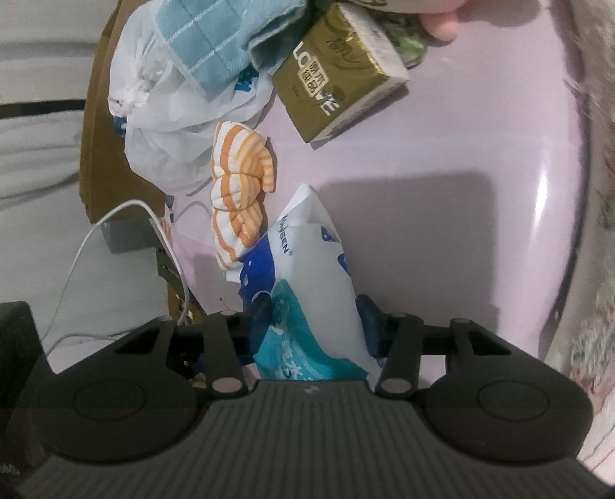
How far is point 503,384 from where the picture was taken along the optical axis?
0.168 feet

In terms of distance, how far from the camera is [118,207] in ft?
1.06

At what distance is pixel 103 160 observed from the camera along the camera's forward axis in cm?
28.7

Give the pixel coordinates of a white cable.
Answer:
(134, 203)

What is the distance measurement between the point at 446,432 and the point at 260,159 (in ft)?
0.69

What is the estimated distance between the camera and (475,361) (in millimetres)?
63

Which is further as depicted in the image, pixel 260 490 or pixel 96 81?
pixel 96 81

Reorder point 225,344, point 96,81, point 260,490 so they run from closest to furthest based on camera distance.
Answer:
point 260,490 < point 225,344 < point 96,81

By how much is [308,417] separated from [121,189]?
0.39m

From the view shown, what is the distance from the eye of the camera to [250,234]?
22.4 cm

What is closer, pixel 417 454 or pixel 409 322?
pixel 417 454

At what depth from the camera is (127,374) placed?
0.176 ft

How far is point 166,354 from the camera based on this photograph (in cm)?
6.7

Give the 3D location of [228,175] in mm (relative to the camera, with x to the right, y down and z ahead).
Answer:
(-66, -54, 207)

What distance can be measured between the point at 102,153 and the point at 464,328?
1.339 ft

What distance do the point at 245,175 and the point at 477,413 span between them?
0.674 ft

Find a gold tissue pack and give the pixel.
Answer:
(338, 84)

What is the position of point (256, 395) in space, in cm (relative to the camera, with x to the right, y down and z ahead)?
(-1.3, 3.2, 5.5)

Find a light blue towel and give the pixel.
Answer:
(215, 42)

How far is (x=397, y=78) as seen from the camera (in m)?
0.12

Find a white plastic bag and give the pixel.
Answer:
(161, 115)
